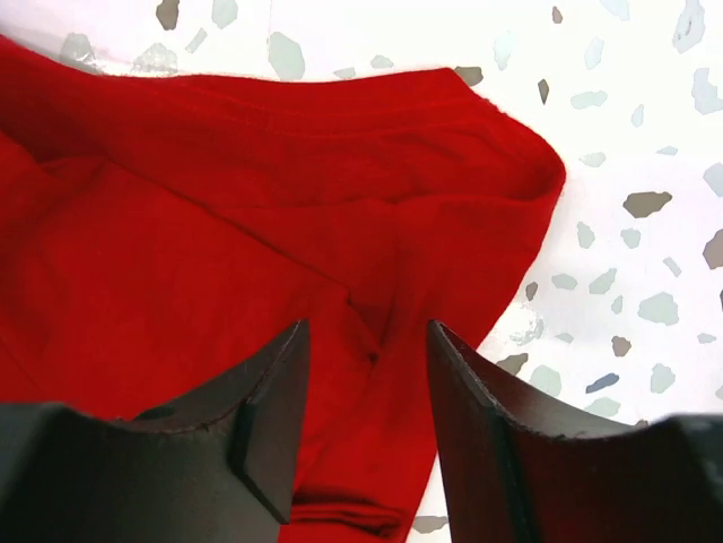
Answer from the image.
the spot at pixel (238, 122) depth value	6.7 inches
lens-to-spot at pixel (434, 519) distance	9.1 inches
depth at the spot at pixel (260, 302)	7.6 inches
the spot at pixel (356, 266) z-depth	7.4 inches
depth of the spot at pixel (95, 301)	7.4 inches
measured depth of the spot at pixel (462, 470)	3.6 inches
